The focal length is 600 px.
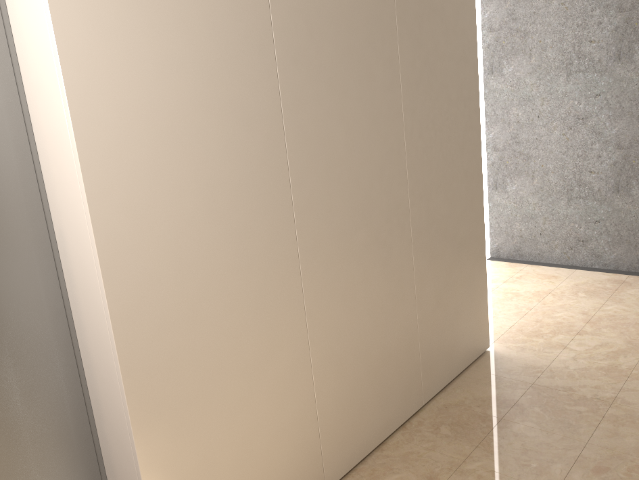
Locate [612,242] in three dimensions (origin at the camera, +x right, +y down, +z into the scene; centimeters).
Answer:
(236, 2, 481)

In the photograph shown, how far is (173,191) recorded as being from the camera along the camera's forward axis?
1.83 meters

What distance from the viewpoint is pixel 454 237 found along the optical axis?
3.24 metres

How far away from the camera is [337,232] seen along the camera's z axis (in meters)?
2.46

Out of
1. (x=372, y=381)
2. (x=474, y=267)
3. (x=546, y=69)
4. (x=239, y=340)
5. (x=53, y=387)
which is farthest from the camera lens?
(x=546, y=69)

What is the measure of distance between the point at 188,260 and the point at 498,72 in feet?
13.1

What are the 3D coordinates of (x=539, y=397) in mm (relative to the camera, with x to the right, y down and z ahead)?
(1138, 813, 3103)

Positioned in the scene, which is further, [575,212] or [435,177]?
[575,212]

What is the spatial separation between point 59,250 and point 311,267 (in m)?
0.93

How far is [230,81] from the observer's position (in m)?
1.97

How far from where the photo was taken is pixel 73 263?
1759 mm

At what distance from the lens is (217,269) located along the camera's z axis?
78.2 inches

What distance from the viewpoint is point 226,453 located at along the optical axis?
2083 mm

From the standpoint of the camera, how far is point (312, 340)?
7.84ft

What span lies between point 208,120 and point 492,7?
3.85 m

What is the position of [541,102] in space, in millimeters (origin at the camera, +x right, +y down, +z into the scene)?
(1820, -1123, 4893)

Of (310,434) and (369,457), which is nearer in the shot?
(310,434)

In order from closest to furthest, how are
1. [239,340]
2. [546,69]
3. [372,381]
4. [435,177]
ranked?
[239,340]
[372,381]
[435,177]
[546,69]

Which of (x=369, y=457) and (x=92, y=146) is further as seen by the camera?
(x=369, y=457)

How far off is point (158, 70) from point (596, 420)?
2.50m

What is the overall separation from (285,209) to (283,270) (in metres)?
0.23

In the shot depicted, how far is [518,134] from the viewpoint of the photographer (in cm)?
508

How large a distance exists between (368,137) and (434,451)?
1452 millimetres
